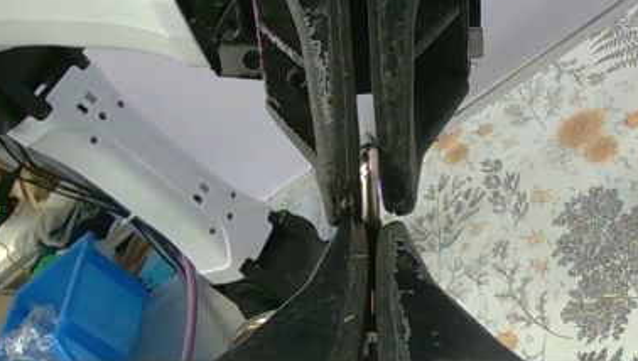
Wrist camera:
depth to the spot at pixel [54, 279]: 99.4 cm
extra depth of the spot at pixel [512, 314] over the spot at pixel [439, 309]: 46.6 cm
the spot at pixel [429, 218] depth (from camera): 71.2 cm
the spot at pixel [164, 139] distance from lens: 55.6 cm
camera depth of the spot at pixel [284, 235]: 60.4 cm
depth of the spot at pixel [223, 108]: 89.5 cm
